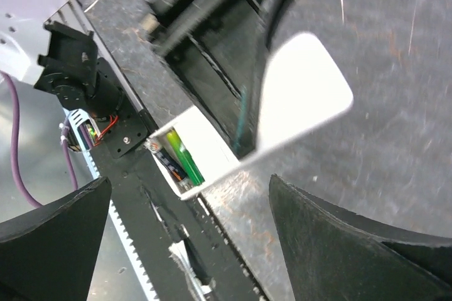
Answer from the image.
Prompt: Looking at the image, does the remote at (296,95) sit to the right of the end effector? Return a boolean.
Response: true

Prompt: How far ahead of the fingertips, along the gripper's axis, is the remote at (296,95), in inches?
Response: 1.8 in

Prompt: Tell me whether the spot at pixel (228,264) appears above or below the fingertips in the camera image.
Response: below

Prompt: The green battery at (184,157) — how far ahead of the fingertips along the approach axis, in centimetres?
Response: 3.9 cm

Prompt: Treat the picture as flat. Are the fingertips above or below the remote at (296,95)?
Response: below

